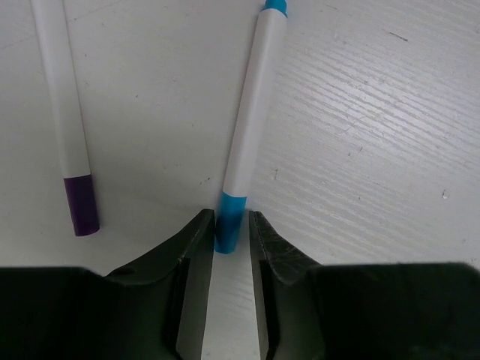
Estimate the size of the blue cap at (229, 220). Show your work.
True size ≈ 3.1 cm
Opposite edges: (223, 253), (234, 197)
Size in the image = sqrt((234 - 223)^2 + (253 - 197)^2) = 57 px
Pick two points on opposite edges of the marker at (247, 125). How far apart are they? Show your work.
True size ≈ 1.3 cm
Opposite edges: (236, 123), (262, 128)
Size in the image = sqrt((262 - 236)^2 + (128 - 123)^2) = 26 px
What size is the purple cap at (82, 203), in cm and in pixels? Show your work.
True size ≈ 2.9 cm
Opposite edges: (77, 177), (88, 234)
Size in the image = sqrt((88 - 77)^2 + (234 - 177)^2) = 58 px
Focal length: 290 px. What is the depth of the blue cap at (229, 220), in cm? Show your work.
Depth = focal length * true size / size in the image = 290 * 3.1 / 57 = 15.8 cm
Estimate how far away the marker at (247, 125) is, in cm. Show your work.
Depth = focal length * true size / size in the image = 290 * 1.3 / 26 = 14.5 cm
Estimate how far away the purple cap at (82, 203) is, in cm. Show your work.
Depth = focal length * true size / size in the image = 290 * 2.9 / 58 = 14.5 cm
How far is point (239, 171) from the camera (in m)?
0.14
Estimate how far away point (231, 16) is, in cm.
13.7
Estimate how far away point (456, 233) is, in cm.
15.3
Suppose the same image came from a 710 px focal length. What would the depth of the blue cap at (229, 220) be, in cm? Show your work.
Depth = focal length * true size / size in the image = 710 * 3.1 / 57 = 38.6 cm
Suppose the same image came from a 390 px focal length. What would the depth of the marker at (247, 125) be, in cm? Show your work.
Depth = focal length * true size / size in the image = 390 * 1.3 / 26 = 19.5 cm
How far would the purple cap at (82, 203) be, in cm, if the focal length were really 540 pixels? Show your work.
Depth = focal length * true size / size in the image = 540 * 2.9 / 58 = 27.0 cm
